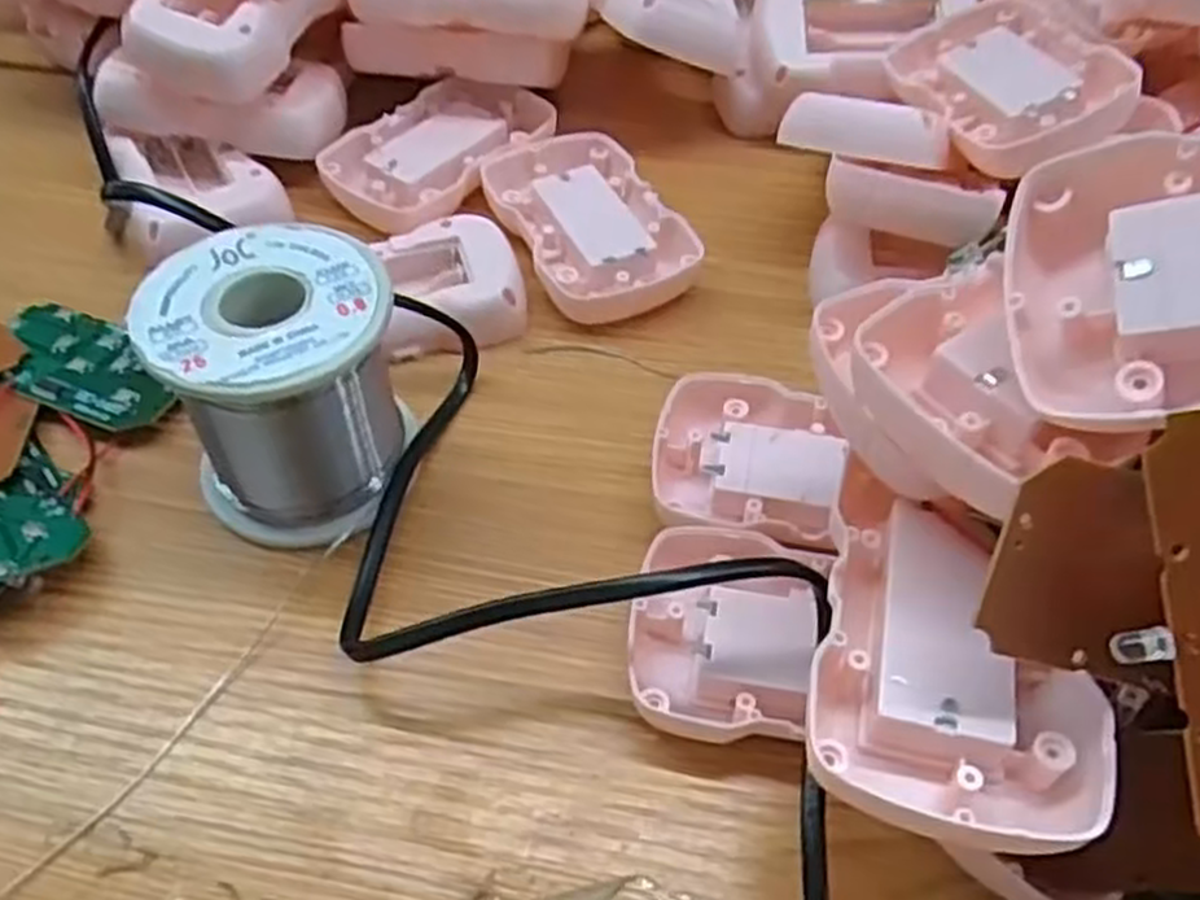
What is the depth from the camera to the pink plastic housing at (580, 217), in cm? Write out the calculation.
Opposite edges: (538, 140), (650, 309)
Physical size across the view ~ 7.3 cm
Size in pixels = sqrt((650 - 538)**2 + (309 - 140)**2) = 203 px
Focal length ~ 990 px
Distance = focal length * physical size / size in pixels = 990 * 7.3 / 203 = 35.6 cm
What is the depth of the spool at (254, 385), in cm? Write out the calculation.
Opposite edges: (274, 224), (274, 548)
Physical size across the view ~ 8.9 cm
Size in pixels = 548 - 224 = 324 px
Distance = focal length * physical size / size in pixels = 990 * 8.9 / 324 = 27.2 cm
